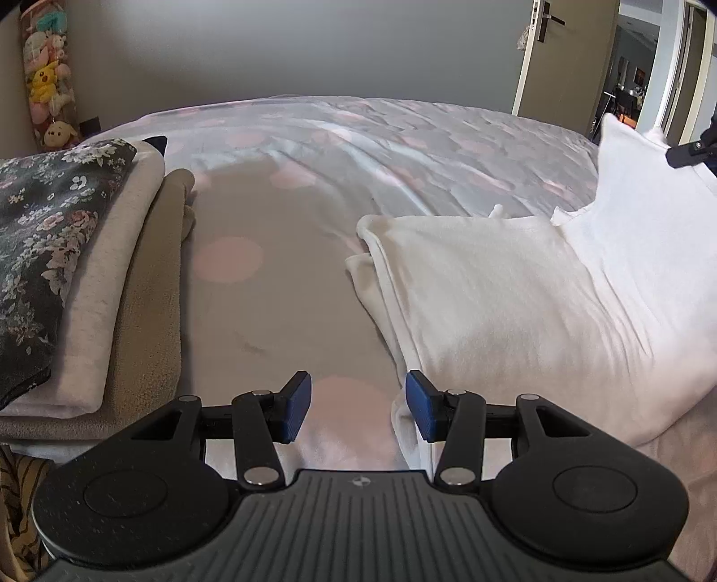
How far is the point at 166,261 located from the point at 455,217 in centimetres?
29.5

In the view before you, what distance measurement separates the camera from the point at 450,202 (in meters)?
0.415

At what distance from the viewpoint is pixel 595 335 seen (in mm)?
255

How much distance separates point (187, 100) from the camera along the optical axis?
130.2 cm

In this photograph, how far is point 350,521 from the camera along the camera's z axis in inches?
1.92

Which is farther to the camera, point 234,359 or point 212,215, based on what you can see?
point 212,215

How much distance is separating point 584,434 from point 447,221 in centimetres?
30.5

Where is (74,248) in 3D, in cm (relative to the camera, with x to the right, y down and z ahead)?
(-17.5, -3.1, 14.8)

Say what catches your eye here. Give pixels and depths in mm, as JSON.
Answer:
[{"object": "white garment", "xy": [515, 305], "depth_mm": 257}, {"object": "pink-dotted bedsheet", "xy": [278, 286], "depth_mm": 280}]

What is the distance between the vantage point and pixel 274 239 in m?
0.325

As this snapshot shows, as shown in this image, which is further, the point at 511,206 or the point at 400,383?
the point at 511,206

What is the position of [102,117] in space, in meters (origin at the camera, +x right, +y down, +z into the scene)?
(-1.387, -0.983, 1.193)

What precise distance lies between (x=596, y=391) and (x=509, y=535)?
258 millimetres

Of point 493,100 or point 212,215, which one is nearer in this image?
point 212,215

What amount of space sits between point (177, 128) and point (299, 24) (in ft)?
3.587

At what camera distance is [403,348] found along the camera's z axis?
0.720 feet

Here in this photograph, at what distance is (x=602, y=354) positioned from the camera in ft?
0.817

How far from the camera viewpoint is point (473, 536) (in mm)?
43
